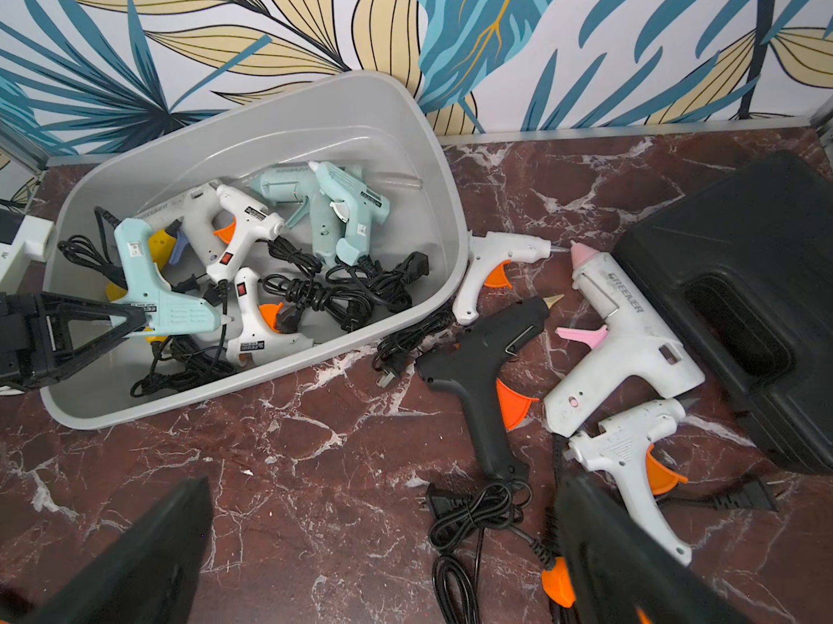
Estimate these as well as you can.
Which should be considered closer to the gripper's fingertips, the mint-green hot melt glue gun at (158, 295) or the black hard case at (783, 301)?
=> The mint-green hot melt glue gun.
Which side of the image would the mint-green hot melt glue gun at (158, 295) move toward on its way to the pink trigger at (587, 336), the left or the right?
=> Right.
Hey, if I nudge the gripper 110mm forward, are the fingertips going to end up short of the pink trigger at (587, 336)? True or false?
=> True.
